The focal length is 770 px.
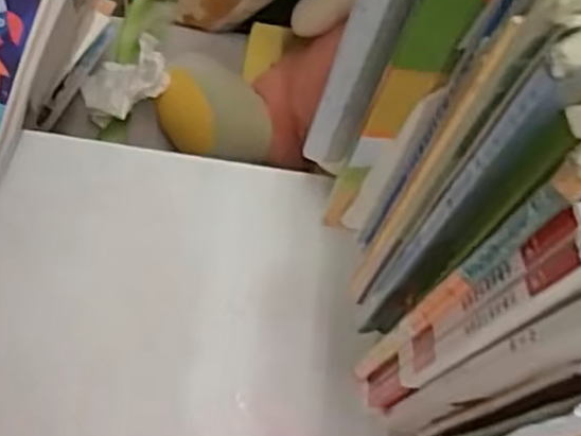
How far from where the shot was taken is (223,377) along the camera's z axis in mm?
565

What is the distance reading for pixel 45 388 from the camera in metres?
0.544

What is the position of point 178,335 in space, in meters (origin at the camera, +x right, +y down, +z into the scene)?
(-0.083, 0.086, 0.570)

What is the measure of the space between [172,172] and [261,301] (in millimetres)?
118

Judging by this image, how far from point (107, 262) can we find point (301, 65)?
0.260 meters

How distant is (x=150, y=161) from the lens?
1.944ft

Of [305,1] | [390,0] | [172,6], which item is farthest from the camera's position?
[172,6]

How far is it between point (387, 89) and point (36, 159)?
0.346 metres

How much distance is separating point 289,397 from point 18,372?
0.634ft

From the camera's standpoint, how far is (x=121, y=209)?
58.3cm

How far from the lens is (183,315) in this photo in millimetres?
576

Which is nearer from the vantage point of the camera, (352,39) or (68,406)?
(352,39)

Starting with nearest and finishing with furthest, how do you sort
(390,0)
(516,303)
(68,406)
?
(516,303) → (390,0) → (68,406)

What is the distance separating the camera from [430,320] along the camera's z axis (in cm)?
31.3

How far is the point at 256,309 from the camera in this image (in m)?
0.583

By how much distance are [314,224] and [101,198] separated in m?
0.163

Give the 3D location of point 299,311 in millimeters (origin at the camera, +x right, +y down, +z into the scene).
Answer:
(4, 67, 585)

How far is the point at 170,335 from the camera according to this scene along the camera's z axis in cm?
56.9

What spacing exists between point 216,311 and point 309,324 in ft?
0.219

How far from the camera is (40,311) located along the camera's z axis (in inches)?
21.86

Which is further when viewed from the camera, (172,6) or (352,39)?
(172,6)

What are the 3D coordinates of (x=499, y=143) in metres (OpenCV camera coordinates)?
(0.061, -0.023, 0.250)
